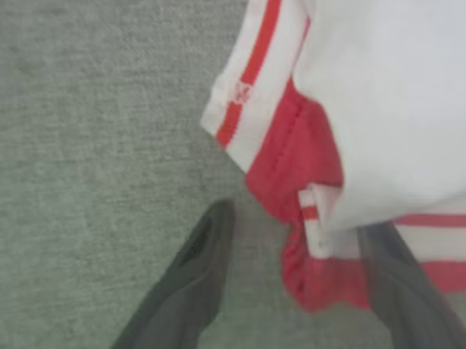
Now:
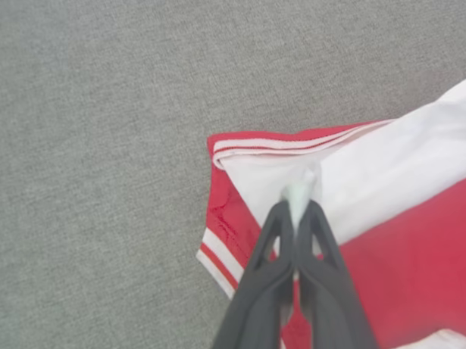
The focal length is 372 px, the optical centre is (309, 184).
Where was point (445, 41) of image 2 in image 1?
out of view
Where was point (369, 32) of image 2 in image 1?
out of view
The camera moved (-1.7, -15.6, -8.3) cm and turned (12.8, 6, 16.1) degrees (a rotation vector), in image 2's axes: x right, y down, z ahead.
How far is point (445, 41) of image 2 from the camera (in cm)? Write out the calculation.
In image 1: out of view, so can't triangulate
Depth: about 27.7 cm
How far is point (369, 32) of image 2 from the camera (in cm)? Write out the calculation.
In image 1: out of view, so can't triangulate
Depth: about 27.0 cm
